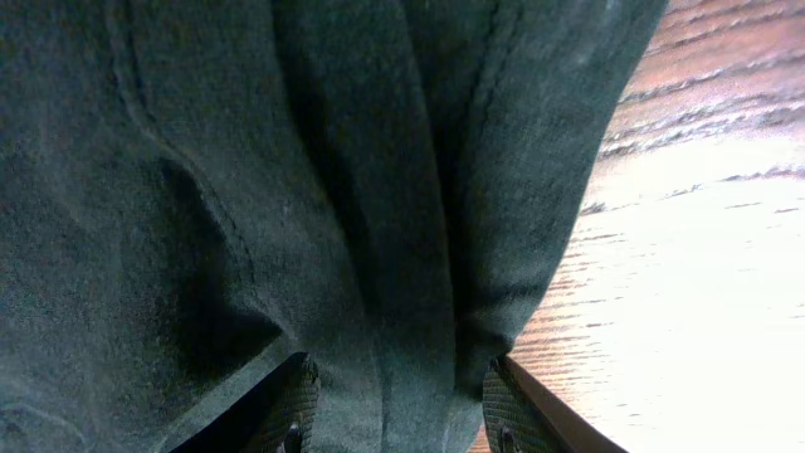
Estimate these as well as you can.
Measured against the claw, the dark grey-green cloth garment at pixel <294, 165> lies left.
